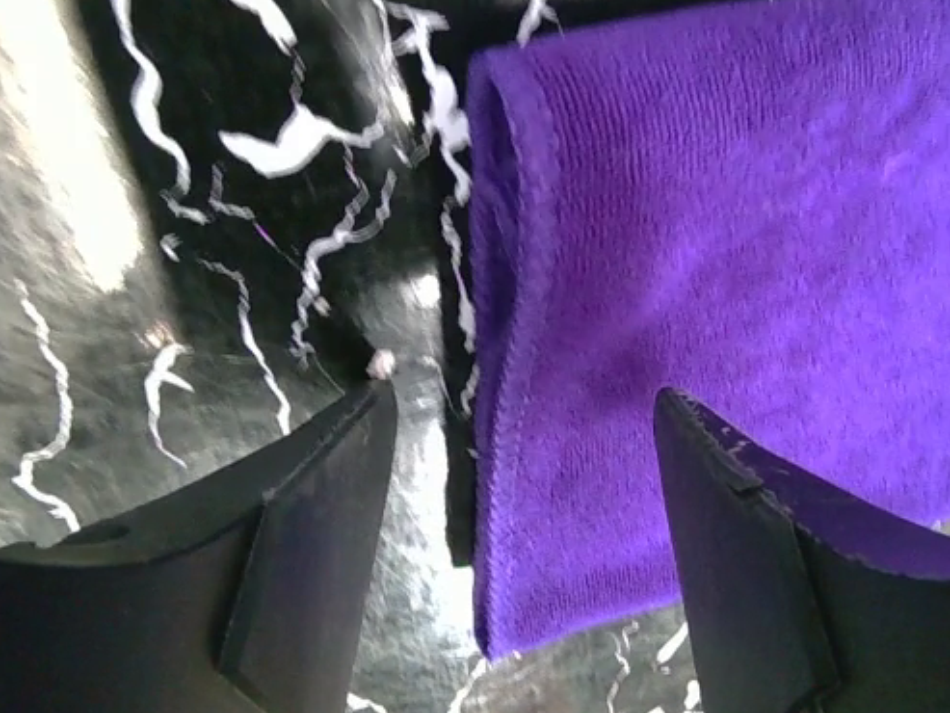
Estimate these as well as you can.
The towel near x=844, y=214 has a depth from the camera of 14.6 cm.
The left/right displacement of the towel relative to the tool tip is 6.3 cm to the right.
